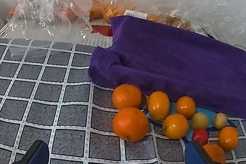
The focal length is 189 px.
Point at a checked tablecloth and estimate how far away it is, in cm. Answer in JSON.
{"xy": [28, 99], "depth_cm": 24.5}
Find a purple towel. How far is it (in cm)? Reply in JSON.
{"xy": [181, 65], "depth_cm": 35.9}
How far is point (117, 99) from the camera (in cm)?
24.8
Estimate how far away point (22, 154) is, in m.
0.19
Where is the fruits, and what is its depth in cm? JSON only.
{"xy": [174, 120], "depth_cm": 22.8}
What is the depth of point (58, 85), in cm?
27.3
